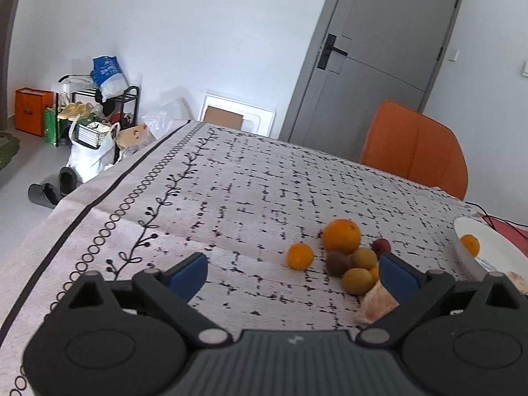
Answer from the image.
* **camera-to-patterned cloth @ 236,197 distance:** 31.9 centimeters
* **range to the plate:** 39.4 centimeters
* **width of the dark fruit @ 337,262 in scene:** 2.4 centimeters
* **the red fruit @ 381,246 vs the dark fruit @ 337,262 nearer:** the dark fruit
